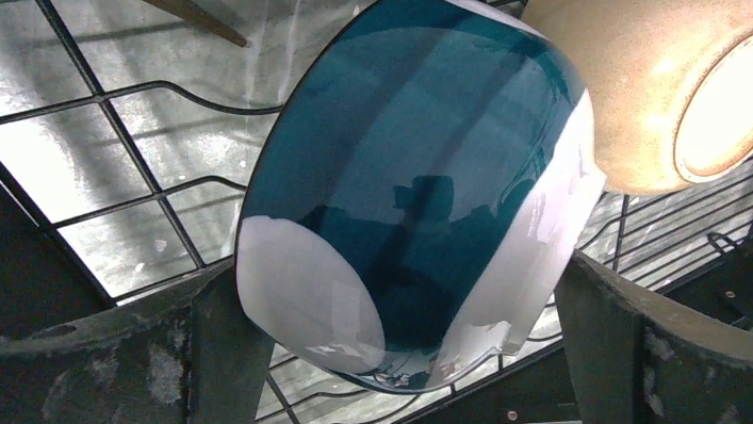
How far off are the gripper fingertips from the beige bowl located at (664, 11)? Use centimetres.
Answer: ~10.6 centimetres
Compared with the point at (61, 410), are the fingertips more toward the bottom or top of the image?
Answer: top
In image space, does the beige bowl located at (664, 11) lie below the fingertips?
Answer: no
